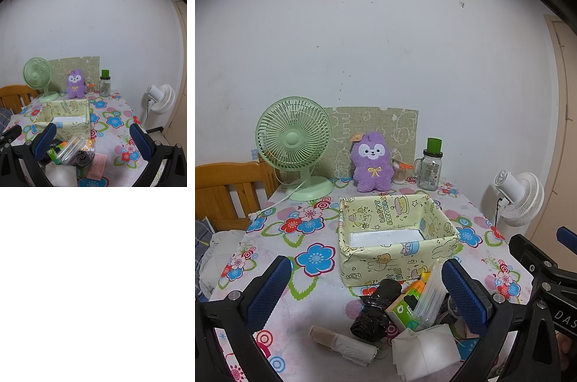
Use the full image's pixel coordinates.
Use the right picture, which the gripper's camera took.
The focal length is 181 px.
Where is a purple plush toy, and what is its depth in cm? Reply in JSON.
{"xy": [370, 165], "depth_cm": 59.1}
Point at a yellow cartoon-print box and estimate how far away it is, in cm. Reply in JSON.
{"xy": [393, 231], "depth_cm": 41.8}
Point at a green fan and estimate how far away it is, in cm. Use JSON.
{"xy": [294, 146], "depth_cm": 43.3}
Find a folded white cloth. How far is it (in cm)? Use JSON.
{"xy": [425, 351], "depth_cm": 16.9}
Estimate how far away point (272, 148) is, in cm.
43.0
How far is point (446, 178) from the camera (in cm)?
77.0
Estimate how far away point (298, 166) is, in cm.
49.2
